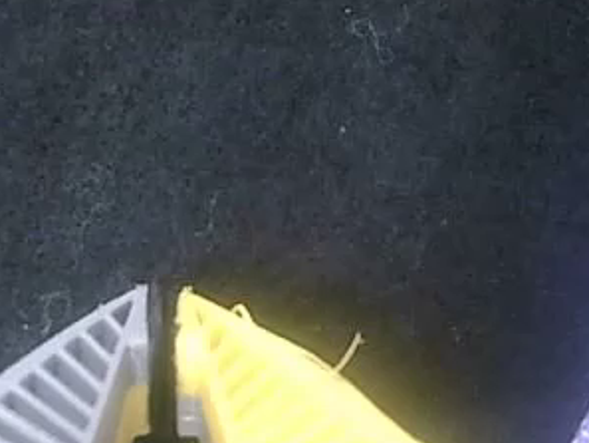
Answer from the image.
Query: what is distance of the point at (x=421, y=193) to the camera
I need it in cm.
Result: I'd say 14.6 centimeters.
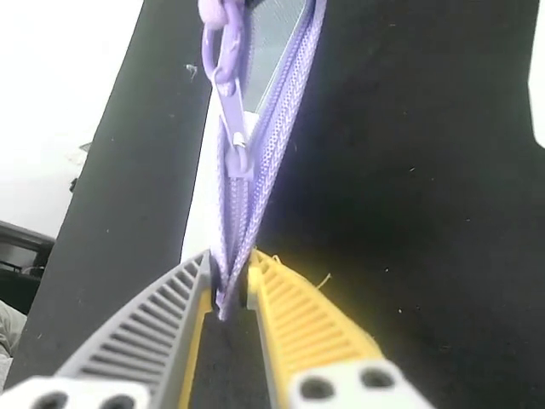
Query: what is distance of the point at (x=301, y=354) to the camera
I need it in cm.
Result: I'd say 8.3 centimeters.
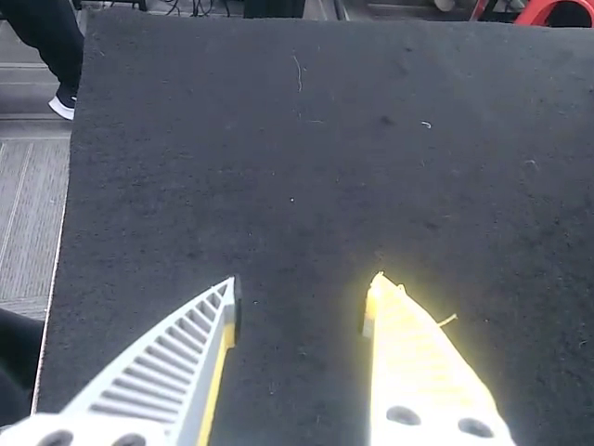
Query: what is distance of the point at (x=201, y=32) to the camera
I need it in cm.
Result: I'd say 38.0 centimeters.
